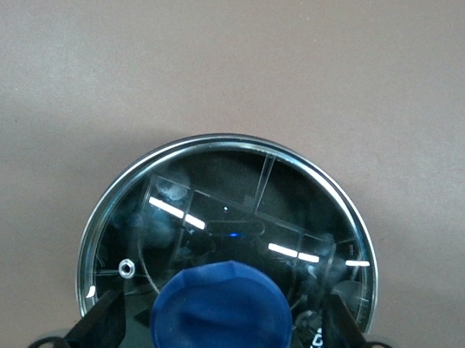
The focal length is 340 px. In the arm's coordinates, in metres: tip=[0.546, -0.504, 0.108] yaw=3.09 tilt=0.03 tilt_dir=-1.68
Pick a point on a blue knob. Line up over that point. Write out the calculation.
Blue knob: at (222, 325)
Where the gripper would land: (224, 313)
Error right in the picture ≈ 0.001 m
Error up in the picture ≈ 0.004 m
Picture right, in the arm's axes = (cos(yaw), sin(yaw)) = (cos(3.09), sin(3.09)) = (-0.999, 0.052)
Picture up, in the arm's axes = (-sin(yaw), cos(yaw)) = (-0.052, -0.999)
Move = error right × picture right + error up × picture up = 0.001 × (-0.999, 0.052) + 0.004 × (-0.052, -0.999) = (-0.001, -0.004) m
New position = tip + move = (0.546, -0.504) + (-0.001, -0.004) = (0.545, -0.508) m
Length of the move = √((-0.001)² + (-0.004)²) = 0.004 m
Lined up to begin with (within 0.02 m)? 0.004 < 0.02, so yes
